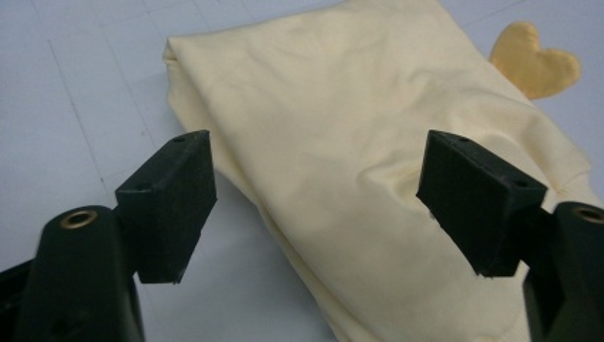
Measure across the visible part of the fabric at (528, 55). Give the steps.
Actual size ~ 4.2 cm
Edge pixels: (503, 33), (564, 88)
Apparent size = sqrt((564 - 503)**2 + (88 - 33)**2) = 82 px
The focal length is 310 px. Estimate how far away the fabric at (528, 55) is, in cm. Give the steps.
Distance = focal length * actual size / apparent size = 310 * 4.2 / 82 = 15.9 cm
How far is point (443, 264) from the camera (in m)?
0.106
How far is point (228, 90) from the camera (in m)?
0.131
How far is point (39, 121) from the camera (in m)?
0.160
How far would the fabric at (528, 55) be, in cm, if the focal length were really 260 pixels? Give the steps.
Distance = focal length * actual size / apparent size = 260 * 4.2 / 82 = 13.3 cm
